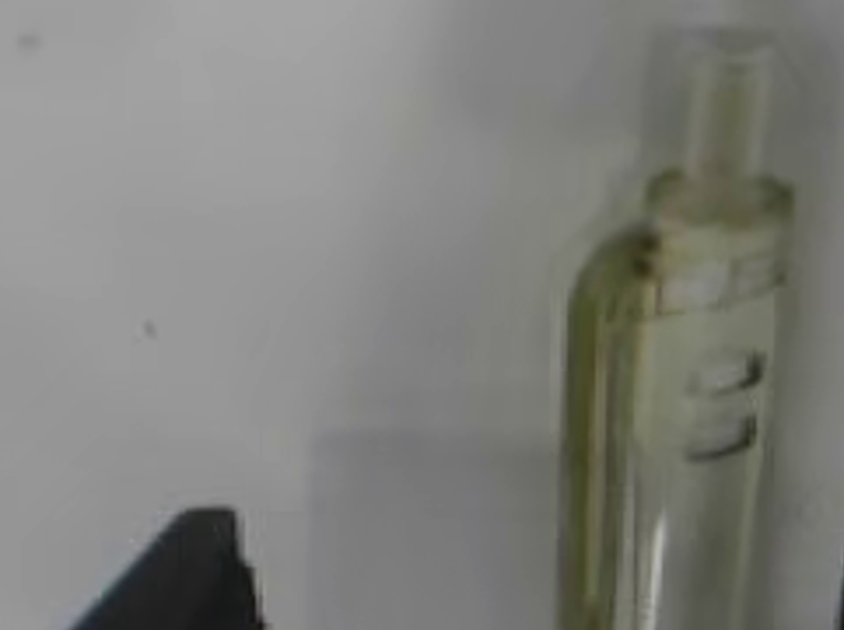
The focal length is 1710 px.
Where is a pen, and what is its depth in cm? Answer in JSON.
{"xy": [670, 320], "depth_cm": 12.2}
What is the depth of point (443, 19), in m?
0.125
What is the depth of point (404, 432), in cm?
13.6
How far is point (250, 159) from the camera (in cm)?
12.9
